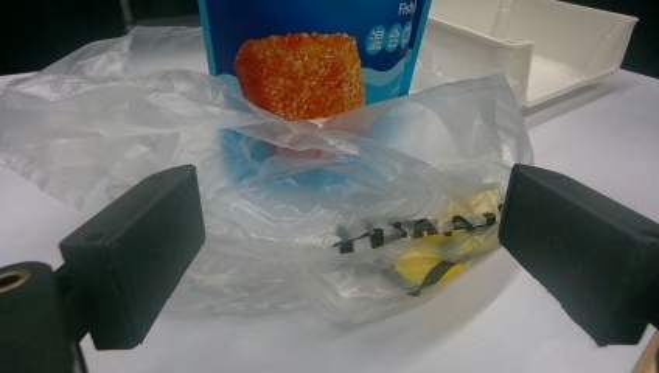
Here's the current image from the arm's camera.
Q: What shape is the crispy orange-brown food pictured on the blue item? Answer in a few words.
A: roughly a cube
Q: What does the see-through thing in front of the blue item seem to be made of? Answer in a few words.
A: thin clear plastic
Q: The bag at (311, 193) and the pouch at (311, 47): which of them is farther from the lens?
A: Comparing the bag at (311, 193) with the pouch at (311, 47), the object at greater depth is the pouch.
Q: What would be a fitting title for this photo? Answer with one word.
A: Packaging
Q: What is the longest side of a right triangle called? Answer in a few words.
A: the hypotenuse
